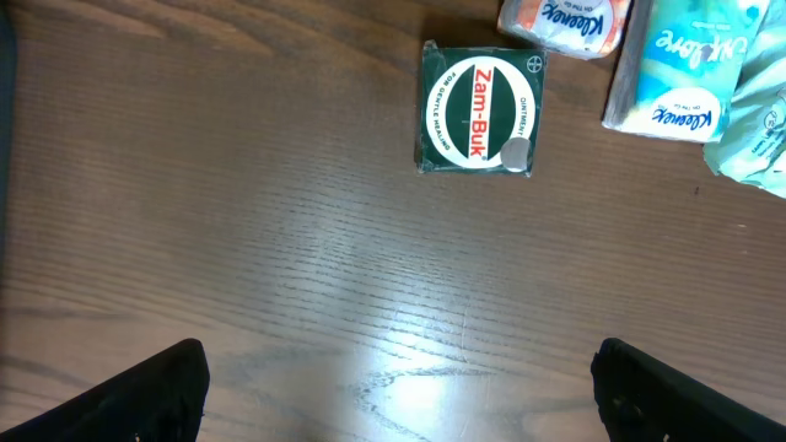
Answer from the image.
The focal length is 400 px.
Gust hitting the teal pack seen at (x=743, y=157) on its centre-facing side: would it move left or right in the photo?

right

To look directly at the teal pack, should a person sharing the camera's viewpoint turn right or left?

right

